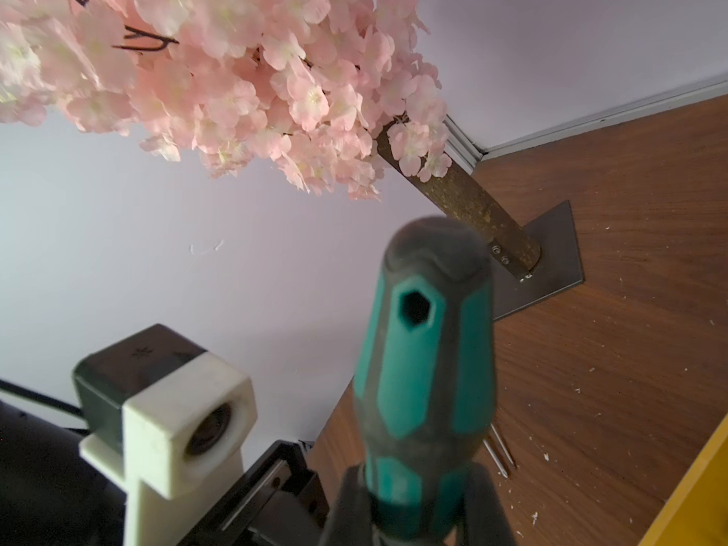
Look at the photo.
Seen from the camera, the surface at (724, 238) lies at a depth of 28.1cm.
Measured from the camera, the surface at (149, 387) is 11.2cm away.
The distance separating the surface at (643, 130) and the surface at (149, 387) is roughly 56.5cm.
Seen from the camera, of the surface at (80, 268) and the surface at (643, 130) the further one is the surface at (80, 268).
